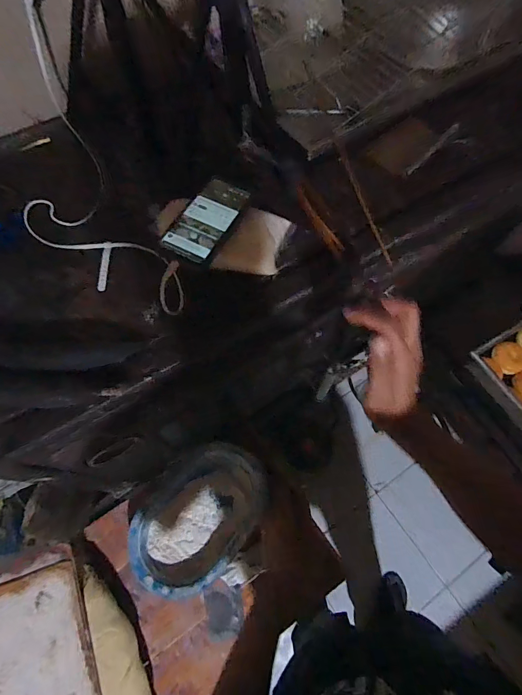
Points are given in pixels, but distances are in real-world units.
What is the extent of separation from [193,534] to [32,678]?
368 mm

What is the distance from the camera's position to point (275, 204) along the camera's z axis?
59.6 cm

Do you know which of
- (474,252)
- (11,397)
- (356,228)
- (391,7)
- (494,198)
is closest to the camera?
(11,397)

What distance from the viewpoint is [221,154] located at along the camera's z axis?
1.893ft

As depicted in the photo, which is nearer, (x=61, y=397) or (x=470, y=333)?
(x=61, y=397)

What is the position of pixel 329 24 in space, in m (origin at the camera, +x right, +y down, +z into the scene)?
(0.145, -0.682, 0.770)

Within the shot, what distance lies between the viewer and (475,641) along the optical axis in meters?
1.103

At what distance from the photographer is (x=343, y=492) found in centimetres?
124.0

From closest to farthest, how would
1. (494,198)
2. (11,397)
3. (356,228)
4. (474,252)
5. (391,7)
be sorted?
(11,397) < (356,228) < (391,7) < (494,198) < (474,252)

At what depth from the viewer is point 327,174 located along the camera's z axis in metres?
0.622

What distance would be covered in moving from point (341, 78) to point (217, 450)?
843 millimetres

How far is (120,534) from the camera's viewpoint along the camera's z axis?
90.1cm

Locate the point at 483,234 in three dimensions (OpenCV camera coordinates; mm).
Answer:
(567, -287, 929)

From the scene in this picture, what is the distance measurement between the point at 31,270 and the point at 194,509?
2.129 ft

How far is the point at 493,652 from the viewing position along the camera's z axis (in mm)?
1062

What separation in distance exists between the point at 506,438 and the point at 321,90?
0.892 metres

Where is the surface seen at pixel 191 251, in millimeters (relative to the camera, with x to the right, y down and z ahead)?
(-93, -128, 486)

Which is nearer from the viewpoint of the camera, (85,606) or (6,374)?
(6,374)

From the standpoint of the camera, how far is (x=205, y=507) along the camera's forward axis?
905 mm

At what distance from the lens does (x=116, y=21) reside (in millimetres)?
457

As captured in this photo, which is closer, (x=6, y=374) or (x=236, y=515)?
(x=6, y=374)

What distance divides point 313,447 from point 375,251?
30.68 inches

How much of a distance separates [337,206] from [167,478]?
2.337 feet
